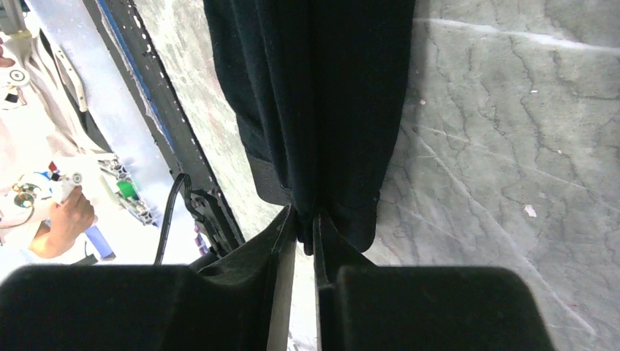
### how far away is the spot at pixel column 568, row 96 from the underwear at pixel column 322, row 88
7.6 cm.

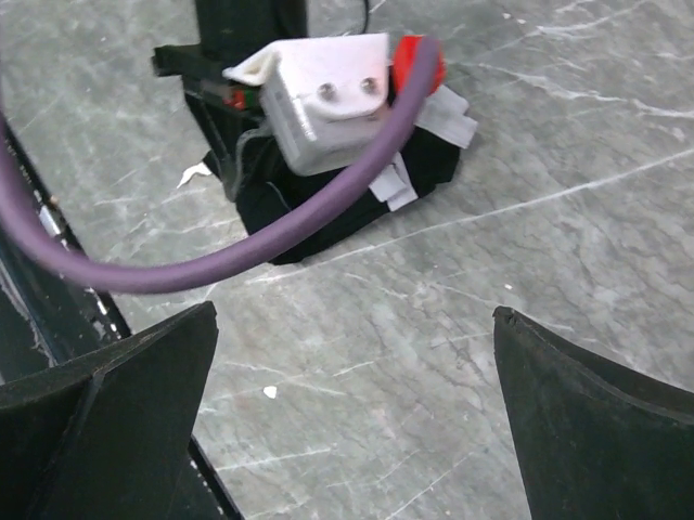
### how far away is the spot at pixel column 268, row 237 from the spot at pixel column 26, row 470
9.1 cm.

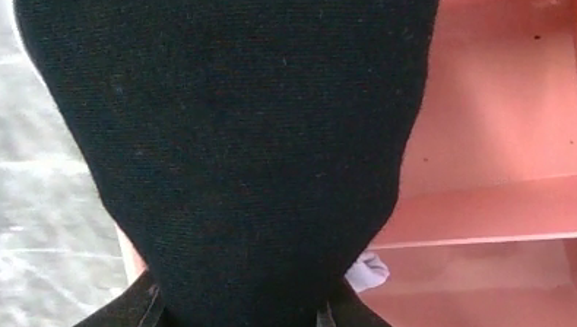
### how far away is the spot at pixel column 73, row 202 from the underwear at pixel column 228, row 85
16.4 cm.

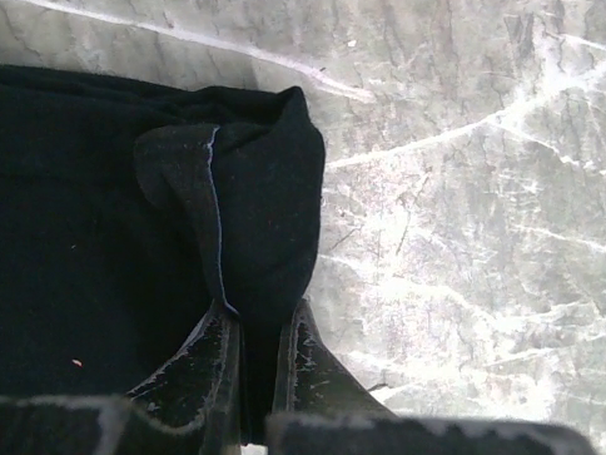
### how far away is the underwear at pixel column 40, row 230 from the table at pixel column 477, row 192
12.7 cm.

